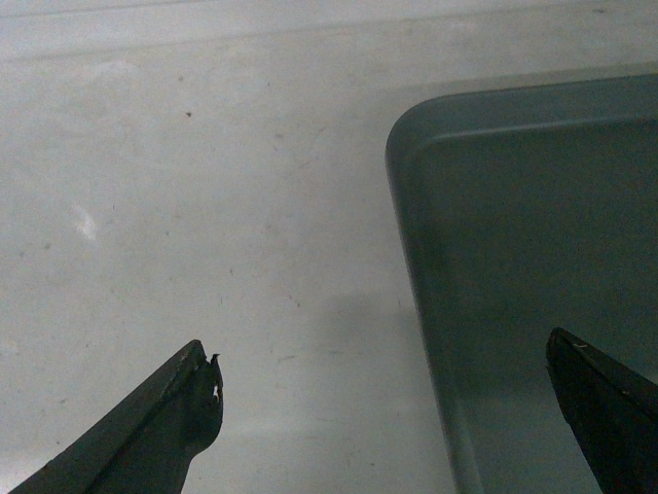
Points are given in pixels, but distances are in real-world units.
[request] how far between pixel (21, 435) and pixel (155, 209)
[reply] 9.6 cm
[request] Depth order question: does pixel (92, 63) come after pixel (21, 435) going away from the camera?
[reply] Yes
[request] Compute the depth of pixel (466, 347) in camera coordinates.
[reply] 14.0 cm
